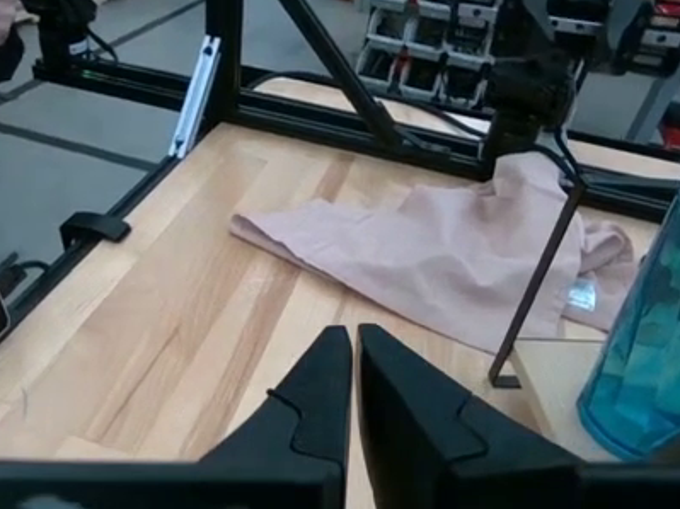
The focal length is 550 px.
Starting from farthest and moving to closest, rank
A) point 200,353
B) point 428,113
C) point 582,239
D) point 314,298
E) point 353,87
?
1. point 428,113
2. point 353,87
3. point 582,239
4. point 314,298
5. point 200,353

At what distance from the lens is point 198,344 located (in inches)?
16.21

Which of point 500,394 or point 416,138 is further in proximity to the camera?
point 416,138

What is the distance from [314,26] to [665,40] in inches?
13.39

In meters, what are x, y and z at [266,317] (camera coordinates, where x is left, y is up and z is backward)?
(0.060, -0.051, -0.445)

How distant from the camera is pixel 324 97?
2.533ft

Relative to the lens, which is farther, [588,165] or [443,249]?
[588,165]

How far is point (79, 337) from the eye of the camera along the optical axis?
0.399 meters

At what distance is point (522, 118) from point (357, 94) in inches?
7.40

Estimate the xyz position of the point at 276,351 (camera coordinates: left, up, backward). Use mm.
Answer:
(49, -74, -420)

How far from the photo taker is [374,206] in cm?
59.7

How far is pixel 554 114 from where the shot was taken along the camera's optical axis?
0.624 m

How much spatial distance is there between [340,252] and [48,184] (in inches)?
71.88

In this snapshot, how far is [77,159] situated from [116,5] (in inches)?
76.98

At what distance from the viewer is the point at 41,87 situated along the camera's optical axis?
100.76 inches

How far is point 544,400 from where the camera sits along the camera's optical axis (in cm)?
36.6

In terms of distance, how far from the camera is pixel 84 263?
0.462 meters

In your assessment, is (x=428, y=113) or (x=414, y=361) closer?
(x=414, y=361)

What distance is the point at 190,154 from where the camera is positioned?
630mm

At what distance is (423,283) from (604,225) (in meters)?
0.217

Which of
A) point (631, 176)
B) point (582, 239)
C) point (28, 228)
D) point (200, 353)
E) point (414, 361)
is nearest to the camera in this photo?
point (414, 361)

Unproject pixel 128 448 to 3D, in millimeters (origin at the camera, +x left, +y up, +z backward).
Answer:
(134, -123, -338)

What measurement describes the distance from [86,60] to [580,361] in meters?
0.694
